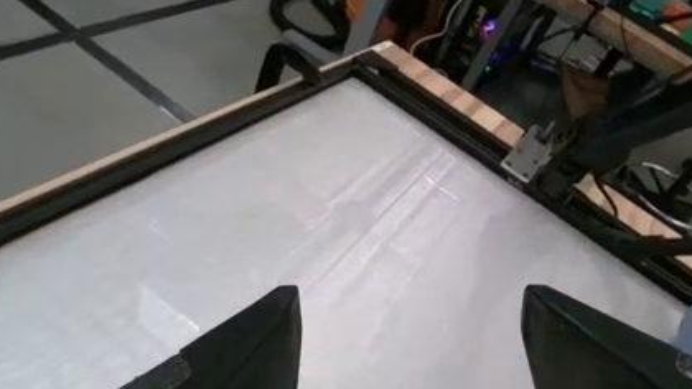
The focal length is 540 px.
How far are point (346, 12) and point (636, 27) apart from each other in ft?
5.069

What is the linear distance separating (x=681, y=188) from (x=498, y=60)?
1.269m

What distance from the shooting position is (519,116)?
284.0 cm

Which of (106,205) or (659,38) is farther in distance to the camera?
(659,38)

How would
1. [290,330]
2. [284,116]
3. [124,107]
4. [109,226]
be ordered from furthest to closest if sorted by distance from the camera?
[124,107]
[284,116]
[109,226]
[290,330]

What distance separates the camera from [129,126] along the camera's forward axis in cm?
188.6

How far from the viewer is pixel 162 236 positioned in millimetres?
542

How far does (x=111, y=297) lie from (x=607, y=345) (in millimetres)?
473

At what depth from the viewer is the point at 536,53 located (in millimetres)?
3231

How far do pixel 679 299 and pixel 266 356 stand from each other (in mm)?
866

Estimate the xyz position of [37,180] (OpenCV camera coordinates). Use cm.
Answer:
(-89.5, -3.9, 156.8)

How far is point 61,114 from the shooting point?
180.6cm

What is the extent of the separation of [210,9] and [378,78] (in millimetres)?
2051

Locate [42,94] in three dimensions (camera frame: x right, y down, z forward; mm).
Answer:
(-1027, -335, 1840)

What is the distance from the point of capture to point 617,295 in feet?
2.395

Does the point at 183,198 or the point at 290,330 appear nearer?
the point at 290,330

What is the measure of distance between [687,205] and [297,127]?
294.3cm

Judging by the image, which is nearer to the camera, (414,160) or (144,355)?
(144,355)

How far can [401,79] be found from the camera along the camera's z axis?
97.9cm

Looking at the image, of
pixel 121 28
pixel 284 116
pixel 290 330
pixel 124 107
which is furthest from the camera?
pixel 121 28

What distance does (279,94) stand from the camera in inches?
30.92

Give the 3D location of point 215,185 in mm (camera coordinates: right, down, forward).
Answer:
(-150, -10, 621)

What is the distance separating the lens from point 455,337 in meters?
0.576
